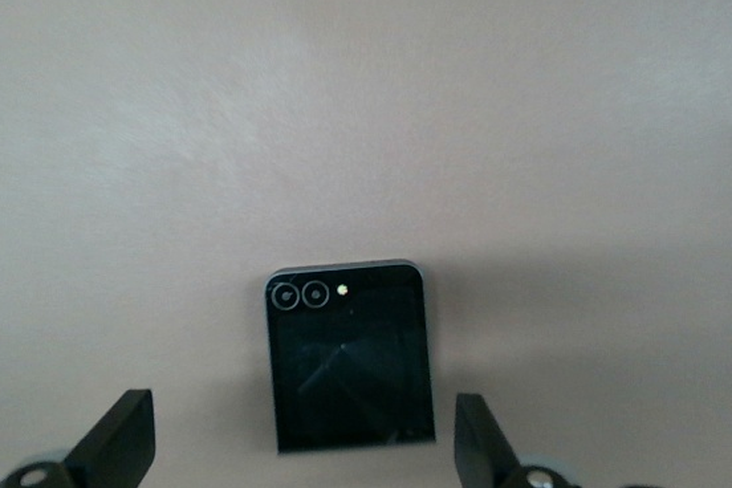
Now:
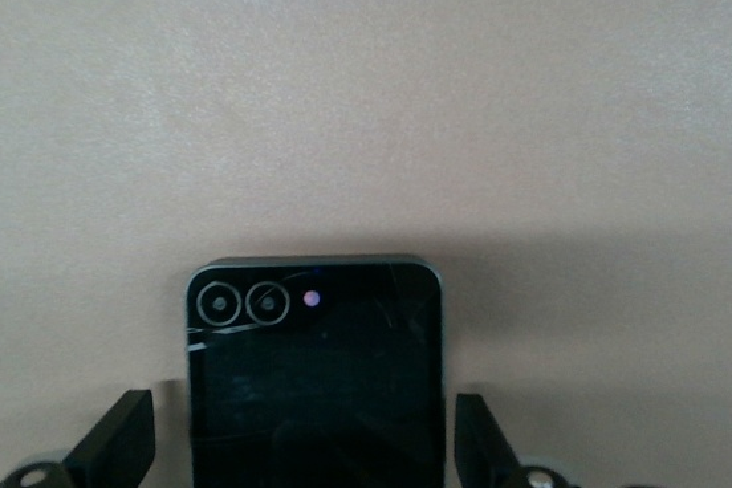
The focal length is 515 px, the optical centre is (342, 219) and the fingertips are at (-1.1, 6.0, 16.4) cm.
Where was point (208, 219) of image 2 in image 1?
[272, 244]
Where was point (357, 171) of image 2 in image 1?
[370, 205]
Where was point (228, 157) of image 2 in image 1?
[283, 203]
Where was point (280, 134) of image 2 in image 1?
[315, 185]
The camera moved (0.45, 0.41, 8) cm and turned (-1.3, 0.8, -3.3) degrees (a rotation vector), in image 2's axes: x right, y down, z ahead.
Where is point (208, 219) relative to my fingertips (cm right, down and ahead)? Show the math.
Match in image 1: (272, 244)
Lens distortion: small
Without the rotation = (272, 244) rotated by (1.3, -0.8, 3.3) degrees = (264, 228)
Parallax in x = 264 - 208 = 56 px
Pixels from centre = 264 - 342 = -78 px
Depth = (focal length * move right - pixels from centre * move ahead) / parallax = (515 * 0.45 - (-78) * 8) / 56 = (231.75 - (-624)) / 56 = 855.75 / 56 = 15.3 cm
Right of the camera = (x - centre x) * depth / focal length = (208 - 342) * 15.3 / 515 = -4.0 cm
Down from the camera = (y - centre y) * depth / focal length = (219 - 219) * 15.3 / 515 = 0.0 cm
From the fingertips = (right, down, depth) - fingertips = (-4.0, 0.0, 15.3) - (-1.1, 6.0, 16.4) = (-2.9, -6.0, -1.1) cm
Would the fingertips close on that exact spot? no
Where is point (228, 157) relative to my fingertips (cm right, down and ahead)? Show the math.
Match in image 1: (283, 203)
Lens distortion: small
Without the rotation = (283, 203) rotated by (1.3, -0.8, 3.3) degrees = (277, 188)
Parallax in x = 277 - 228 = 49 px
Pixels from centre = 277 - 342 = -65 px
Depth = (focal length * move right - pixels from centre * move ahead) / parallax = (515 * 0.45 - (-65) * 8) / 49 = (231.75 - (-520)) / 49 = 751.75 / 49 = 15.3 cm
Right of the camera = (x - centre x) * depth / focal length = (228 - 342) * 15.3 / 515 = -3.4 cm
Down from the camera = (y - centre y) * depth / focal length = (157 - 219) * 15.3 / 515 = -1.8 cm
From the fingertips = (right, down, depth) - fingertips = (-3.4, -1.8, 15.3) - (-1.1, 6.0, 16.4) = (-2.3, -7.8, -1.1) cm
Would the fingertips close on that exact spot? no
